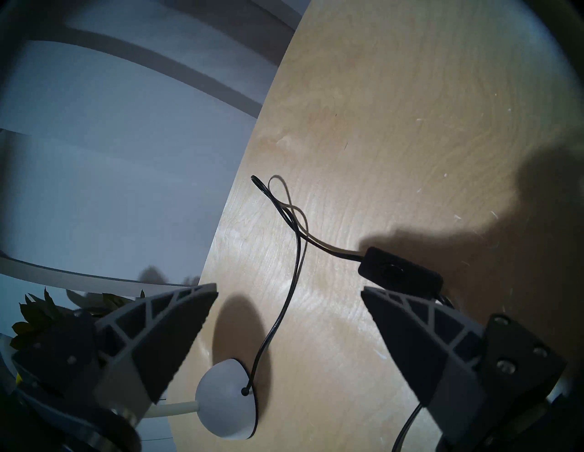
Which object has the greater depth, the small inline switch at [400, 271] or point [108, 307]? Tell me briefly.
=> Point [108, 307] is further away.
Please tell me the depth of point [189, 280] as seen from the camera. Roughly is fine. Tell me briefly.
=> It's 167 centimeters away.
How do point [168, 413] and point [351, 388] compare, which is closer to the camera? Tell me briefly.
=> Looks like point [351, 388].
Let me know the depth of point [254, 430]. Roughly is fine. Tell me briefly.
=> Looks like 25 centimeters.
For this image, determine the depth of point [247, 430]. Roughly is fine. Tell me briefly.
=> That's 25 centimeters.
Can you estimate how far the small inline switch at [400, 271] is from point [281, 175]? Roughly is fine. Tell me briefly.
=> 22 centimeters or so.
